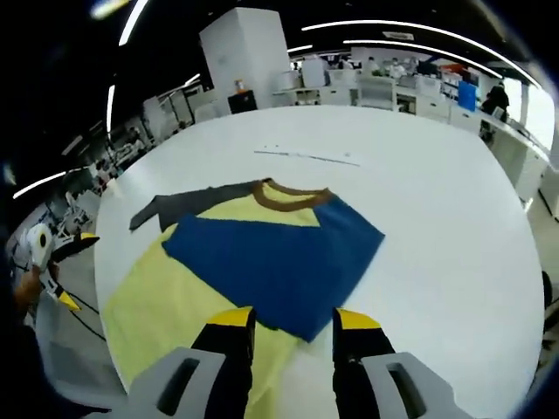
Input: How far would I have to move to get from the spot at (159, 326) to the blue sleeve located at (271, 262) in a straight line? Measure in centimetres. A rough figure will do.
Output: 18 cm
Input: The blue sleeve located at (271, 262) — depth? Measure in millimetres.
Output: Its depth is about 211 mm.
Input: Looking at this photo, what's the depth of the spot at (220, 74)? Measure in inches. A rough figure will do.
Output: About 85 in.
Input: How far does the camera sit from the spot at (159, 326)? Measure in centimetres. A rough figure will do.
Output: The depth is 17 cm.
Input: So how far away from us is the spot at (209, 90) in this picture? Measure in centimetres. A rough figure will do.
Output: Approximately 245 cm.
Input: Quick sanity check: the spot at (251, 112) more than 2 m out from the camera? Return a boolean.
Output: False
